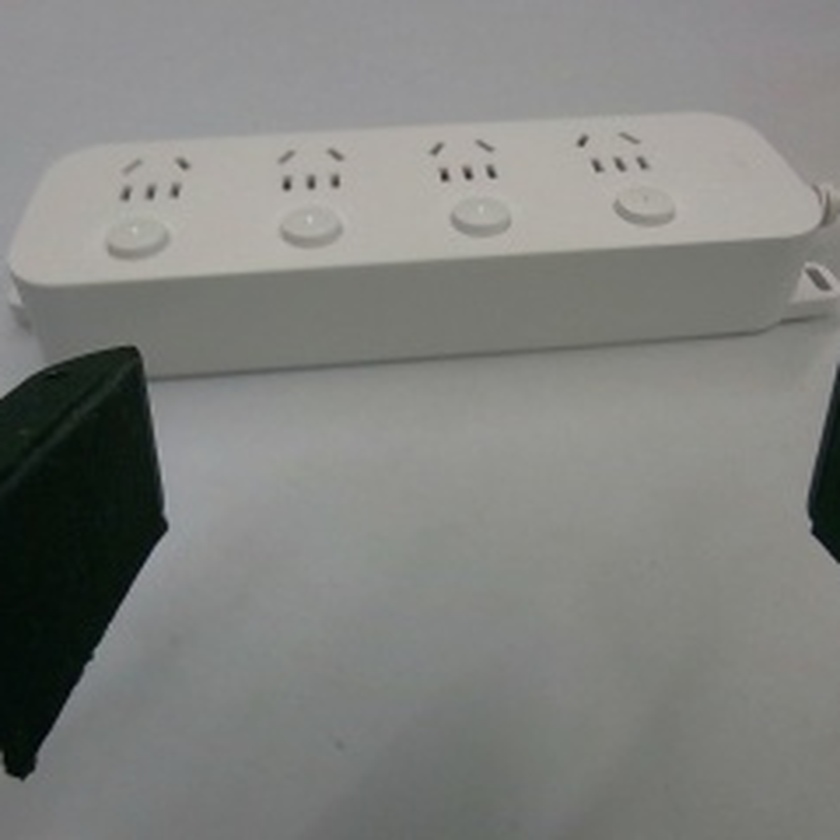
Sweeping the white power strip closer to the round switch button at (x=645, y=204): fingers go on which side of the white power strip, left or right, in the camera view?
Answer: left
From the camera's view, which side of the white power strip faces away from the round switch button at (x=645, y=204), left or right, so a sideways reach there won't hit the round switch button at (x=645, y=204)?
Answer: left
